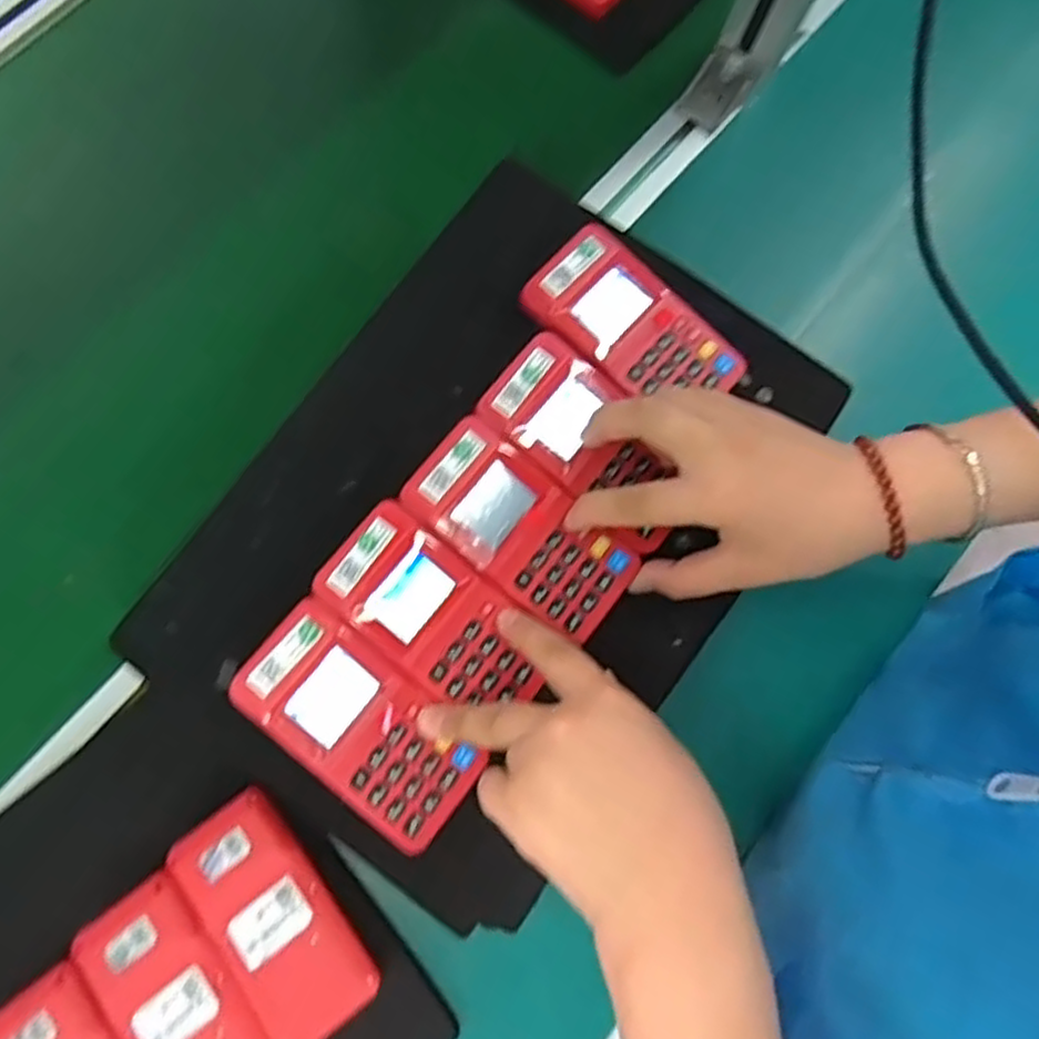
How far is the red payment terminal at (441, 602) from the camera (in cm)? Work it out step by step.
Edges: (348, 536), (536, 696)
Physical size ≈ 12.4 cm
Apparent size = √((536 - 348)² + (696 - 536)²) = 247 px
Focal length ≈ 760 px
Depth = focal length · physical size / apparent size = 760 · 12.4 / 247 = 38.2 cm
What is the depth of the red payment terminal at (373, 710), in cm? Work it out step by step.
Edges: (259, 646), (453, 816)
Physical size ≈ 12.5 cm
Apparent size = √((453 - 259)² + (816 - 646)²) = 258 px
Depth = focal length · physical size / apparent size = 760 · 12.5 / 258 = 36.8 cm
